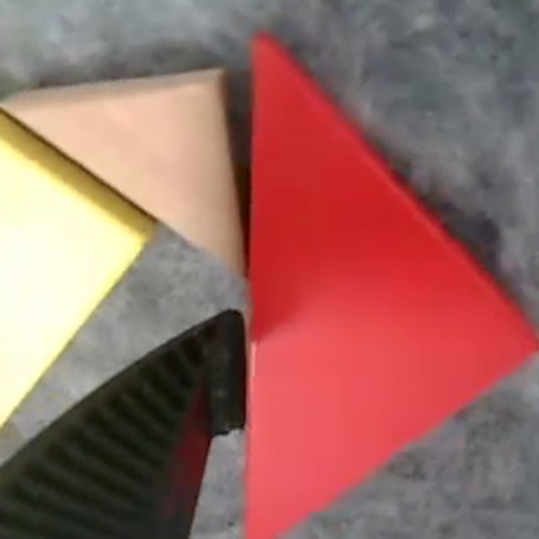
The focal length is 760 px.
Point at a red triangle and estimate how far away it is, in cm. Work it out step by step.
Pixel: (352, 315)
Edges: (250, 292), (507, 294)
Size in pixels = √((507 − 250)² + (294 − 292)²) = 257 px
Real size ≈ 4.4 cm
Distance from the camera = focal length × real size ÷ size in pixels = 760 × 4.4 ÷ 257 = 13.0 cm
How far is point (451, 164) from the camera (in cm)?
13.0
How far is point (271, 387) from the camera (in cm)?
13.7
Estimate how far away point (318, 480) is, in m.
0.143
